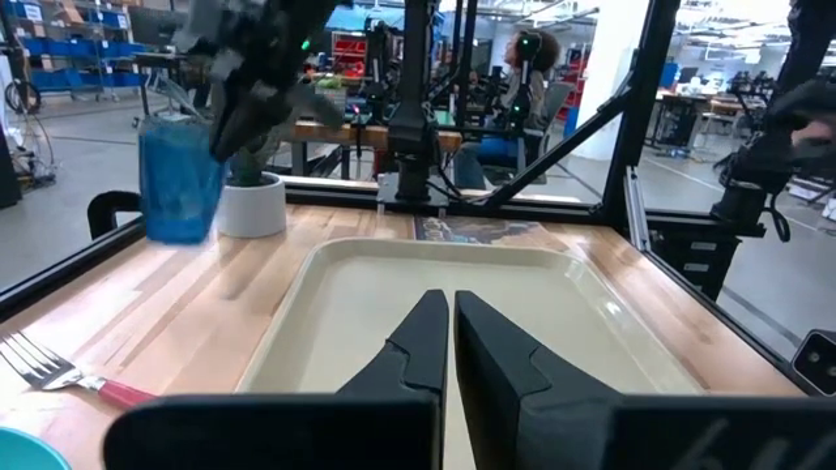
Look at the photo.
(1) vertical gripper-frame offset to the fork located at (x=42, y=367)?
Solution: 15.7 centimetres down.
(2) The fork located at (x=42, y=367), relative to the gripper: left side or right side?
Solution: Left.
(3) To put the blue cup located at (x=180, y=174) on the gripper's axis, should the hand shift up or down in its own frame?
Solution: Down.
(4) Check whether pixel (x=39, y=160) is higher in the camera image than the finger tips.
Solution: Yes.
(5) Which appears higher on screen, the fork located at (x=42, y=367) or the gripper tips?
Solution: The gripper tips.
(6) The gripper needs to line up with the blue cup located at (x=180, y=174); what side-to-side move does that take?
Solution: 26.2 centimetres left.
